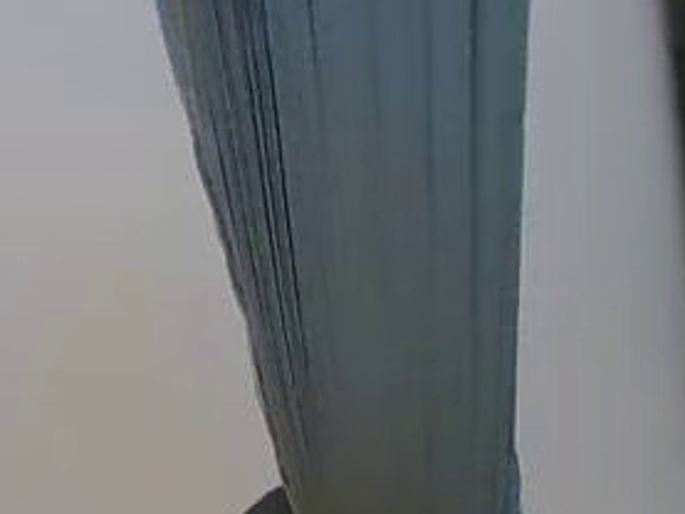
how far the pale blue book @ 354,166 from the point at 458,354 1.3 cm
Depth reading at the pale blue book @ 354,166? 6.1 cm
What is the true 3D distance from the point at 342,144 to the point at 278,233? 0.7 cm
